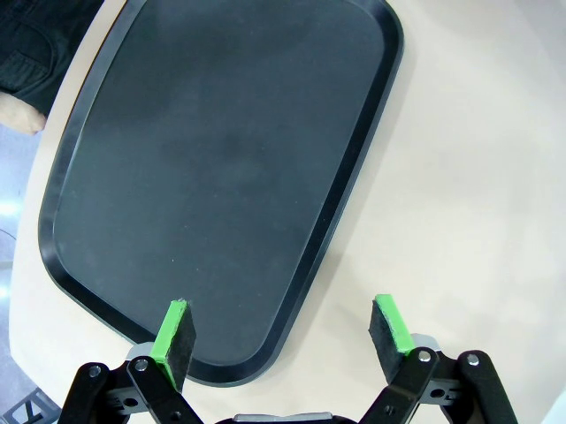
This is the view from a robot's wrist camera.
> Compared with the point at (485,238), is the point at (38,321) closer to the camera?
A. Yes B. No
B.
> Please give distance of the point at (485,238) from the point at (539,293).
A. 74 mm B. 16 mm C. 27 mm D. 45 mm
A.
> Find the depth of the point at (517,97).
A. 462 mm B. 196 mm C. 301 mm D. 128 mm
B.
